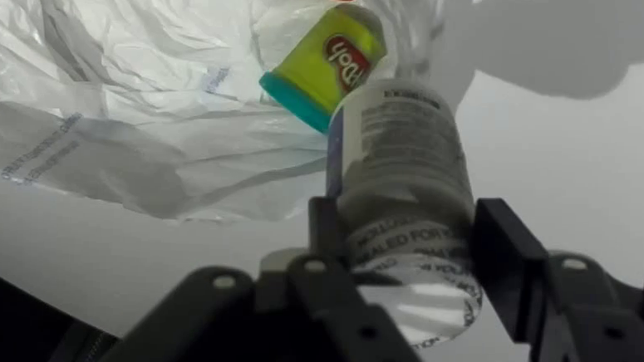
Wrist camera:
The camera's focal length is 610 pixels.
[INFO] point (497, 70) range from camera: 34.9 centimeters.
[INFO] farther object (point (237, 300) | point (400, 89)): Point (400, 89).
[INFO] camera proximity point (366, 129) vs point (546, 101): Point (366, 129).
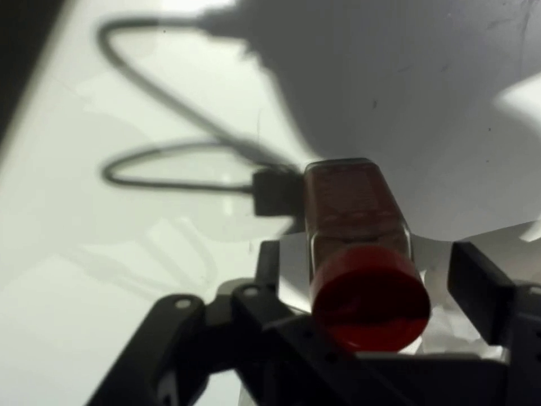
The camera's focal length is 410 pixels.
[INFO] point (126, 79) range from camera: 22.1 centimeters.
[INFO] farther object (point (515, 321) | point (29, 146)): Point (29, 146).
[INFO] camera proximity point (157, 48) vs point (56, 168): Point (157, 48).
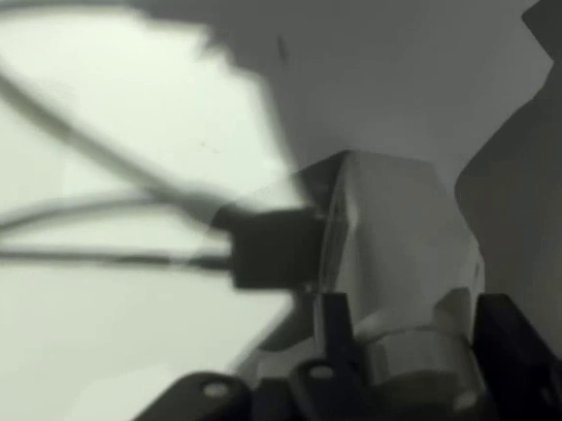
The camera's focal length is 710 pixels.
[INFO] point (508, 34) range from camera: 23.2 centimeters.
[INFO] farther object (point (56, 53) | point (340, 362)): Point (56, 53).
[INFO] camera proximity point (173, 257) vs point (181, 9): Point (181, 9).
